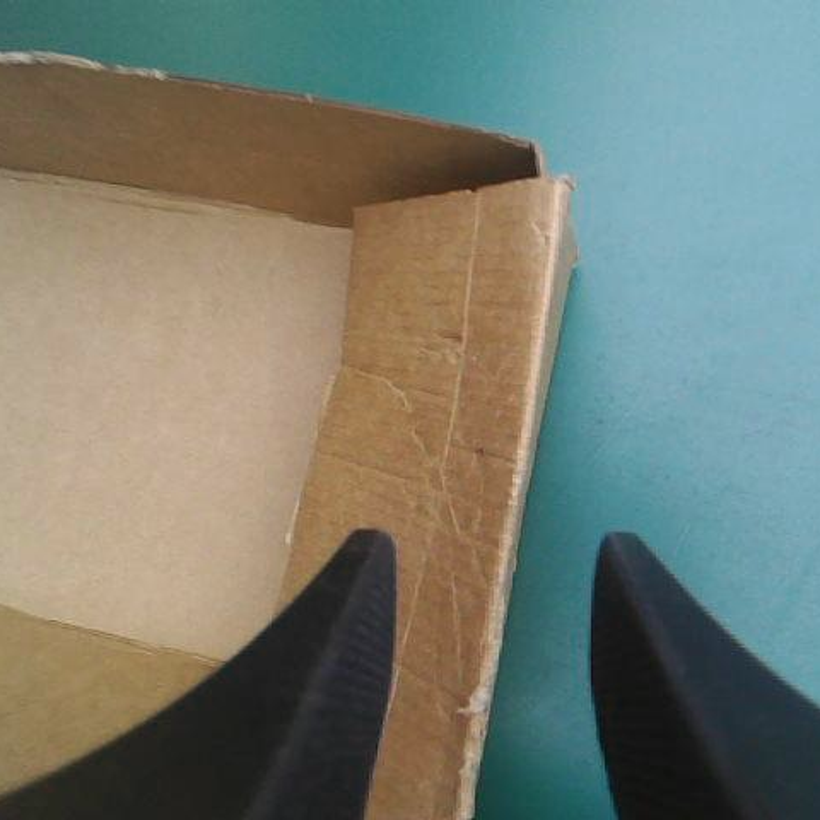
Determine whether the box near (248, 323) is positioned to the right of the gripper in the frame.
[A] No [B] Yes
[A]

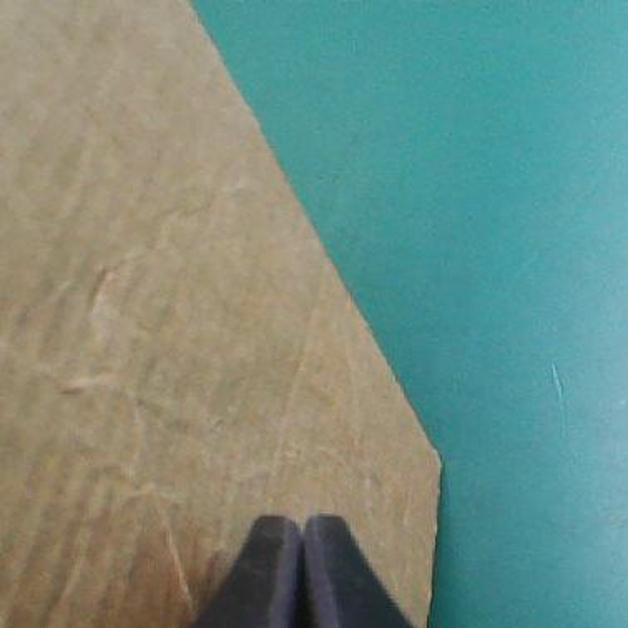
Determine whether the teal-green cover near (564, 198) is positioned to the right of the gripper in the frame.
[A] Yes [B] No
[A]

